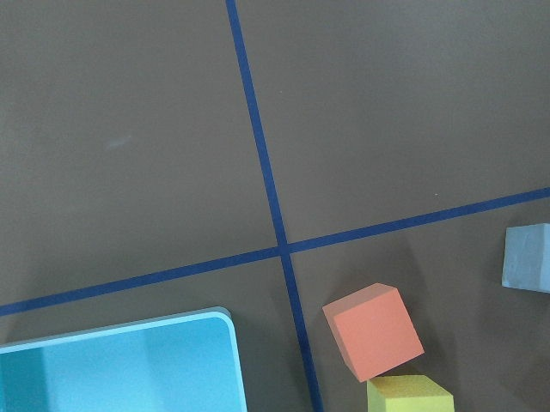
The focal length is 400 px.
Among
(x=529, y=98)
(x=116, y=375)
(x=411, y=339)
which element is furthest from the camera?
(x=529, y=98)

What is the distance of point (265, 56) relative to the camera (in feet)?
1.40

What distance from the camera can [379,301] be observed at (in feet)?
1.15

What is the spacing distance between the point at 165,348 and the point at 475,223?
0.34 metres

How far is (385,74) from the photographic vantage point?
43.1 centimetres

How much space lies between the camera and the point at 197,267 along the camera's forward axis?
15.77 inches

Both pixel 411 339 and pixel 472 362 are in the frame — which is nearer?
pixel 411 339

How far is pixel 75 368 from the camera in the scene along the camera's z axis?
383mm

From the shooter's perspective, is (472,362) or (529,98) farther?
(529,98)

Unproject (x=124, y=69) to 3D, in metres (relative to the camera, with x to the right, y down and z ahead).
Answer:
(-0.157, -0.144, 0.416)

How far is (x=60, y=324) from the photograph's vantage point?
38.9 cm

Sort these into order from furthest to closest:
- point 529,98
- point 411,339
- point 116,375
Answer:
point 529,98, point 116,375, point 411,339

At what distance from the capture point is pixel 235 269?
1.320ft

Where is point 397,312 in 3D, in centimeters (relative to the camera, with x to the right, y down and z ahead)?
(10.7, 9.2, 35.0)

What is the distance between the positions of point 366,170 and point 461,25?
19.9 cm

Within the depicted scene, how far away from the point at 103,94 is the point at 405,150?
12.63 inches

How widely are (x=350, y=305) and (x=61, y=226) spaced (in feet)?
0.96

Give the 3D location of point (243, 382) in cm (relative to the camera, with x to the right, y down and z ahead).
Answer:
(-3.1, 17.2, 39.2)

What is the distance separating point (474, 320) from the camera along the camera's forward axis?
410mm

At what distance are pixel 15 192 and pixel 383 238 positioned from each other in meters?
0.38

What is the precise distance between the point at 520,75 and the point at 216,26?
0.34 metres

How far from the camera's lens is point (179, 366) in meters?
0.39
